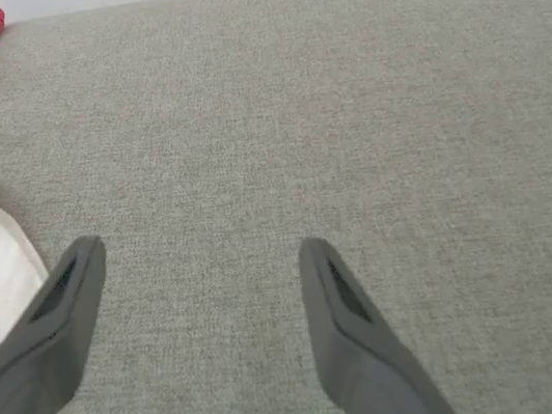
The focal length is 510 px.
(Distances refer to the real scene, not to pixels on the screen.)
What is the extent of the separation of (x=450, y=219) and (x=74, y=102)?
0.17m

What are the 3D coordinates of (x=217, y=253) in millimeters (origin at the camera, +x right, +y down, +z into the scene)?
(-20, 16, 171)

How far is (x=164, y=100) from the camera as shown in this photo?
0.23 m

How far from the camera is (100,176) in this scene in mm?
197

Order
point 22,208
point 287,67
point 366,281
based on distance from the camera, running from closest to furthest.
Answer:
point 366,281, point 22,208, point 287,67

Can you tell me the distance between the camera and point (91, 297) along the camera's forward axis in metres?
0.09

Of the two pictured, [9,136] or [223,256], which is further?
[9,136]

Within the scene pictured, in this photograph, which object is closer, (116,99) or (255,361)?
(255,361)

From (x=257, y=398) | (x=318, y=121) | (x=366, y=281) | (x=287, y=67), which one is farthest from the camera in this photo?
(x=287, y=67)

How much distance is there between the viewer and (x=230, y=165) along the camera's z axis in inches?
7.82

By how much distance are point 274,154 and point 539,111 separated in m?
0.11

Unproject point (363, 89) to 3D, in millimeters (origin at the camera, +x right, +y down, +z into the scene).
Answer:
(37, -52, 230)

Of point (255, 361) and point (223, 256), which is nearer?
point (255, 361)

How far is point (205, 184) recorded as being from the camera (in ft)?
0.63

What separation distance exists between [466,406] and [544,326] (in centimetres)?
3.4

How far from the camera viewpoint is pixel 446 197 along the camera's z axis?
187mm

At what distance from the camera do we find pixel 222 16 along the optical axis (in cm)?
29.8

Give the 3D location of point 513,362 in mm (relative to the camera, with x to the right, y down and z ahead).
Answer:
(63, 42, 149)

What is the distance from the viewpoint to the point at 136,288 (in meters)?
0.16

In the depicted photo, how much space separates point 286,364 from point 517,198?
99 millimetres

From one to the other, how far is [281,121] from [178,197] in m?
0.06

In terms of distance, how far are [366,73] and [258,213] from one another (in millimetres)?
98

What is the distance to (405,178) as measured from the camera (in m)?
0.19
